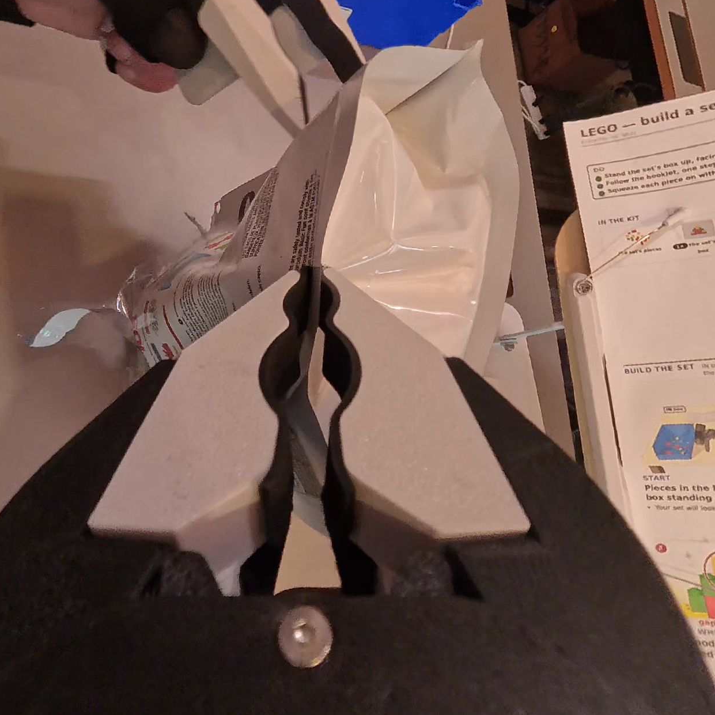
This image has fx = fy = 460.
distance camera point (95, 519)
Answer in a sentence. Point (95, 519) lies at roughly 0.063 metres from the camera.
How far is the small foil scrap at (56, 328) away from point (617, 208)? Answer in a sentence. Taking depth into account, the small foil scrap at (56, 328) and point (617, 208) are 0.449 metres apart.
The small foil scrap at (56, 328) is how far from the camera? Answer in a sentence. Judging by eye, the small foil scrap at (56, 328) is 0.338 metres from the camera.
